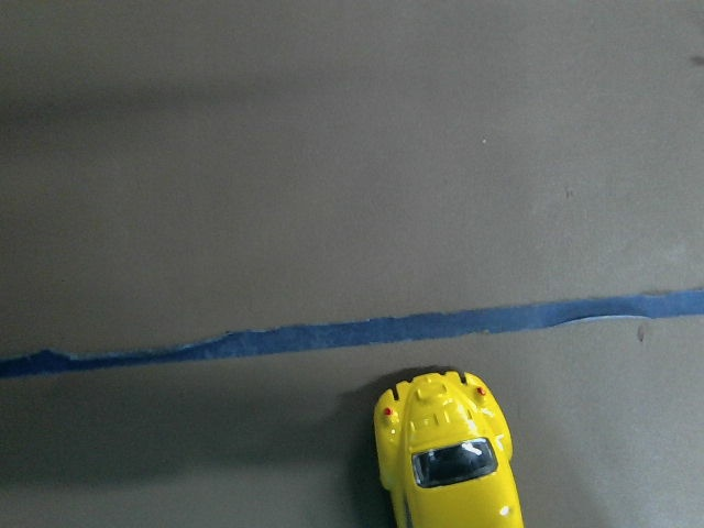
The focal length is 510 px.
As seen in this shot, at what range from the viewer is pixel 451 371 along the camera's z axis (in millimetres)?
191

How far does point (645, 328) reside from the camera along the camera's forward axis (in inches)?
7.69

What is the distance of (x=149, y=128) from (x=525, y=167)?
13.4 centimetres

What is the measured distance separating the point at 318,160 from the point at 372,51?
0.042 meters

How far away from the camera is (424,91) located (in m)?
0.181

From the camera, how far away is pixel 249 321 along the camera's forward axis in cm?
18.4

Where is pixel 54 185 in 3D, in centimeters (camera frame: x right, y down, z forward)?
(-10.3, -2.6, 17.4)

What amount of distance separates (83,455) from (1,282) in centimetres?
6.8

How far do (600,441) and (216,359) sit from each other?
151 millimetres

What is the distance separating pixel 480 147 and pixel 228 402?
0.130 meters

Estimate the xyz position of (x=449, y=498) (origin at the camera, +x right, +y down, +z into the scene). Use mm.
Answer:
(29, 72, 156)

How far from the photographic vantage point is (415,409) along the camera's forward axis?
170 mm

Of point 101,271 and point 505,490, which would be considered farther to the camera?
point 101,271

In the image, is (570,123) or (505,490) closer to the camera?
(505,490)

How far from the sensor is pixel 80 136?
17.3cm

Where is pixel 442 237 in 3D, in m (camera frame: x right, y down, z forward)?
(0.033, -0.009, 0.186)

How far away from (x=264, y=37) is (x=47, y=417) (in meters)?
0.155

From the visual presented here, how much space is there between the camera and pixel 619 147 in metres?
0.188

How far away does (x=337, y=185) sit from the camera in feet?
0.596

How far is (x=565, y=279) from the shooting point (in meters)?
0.191
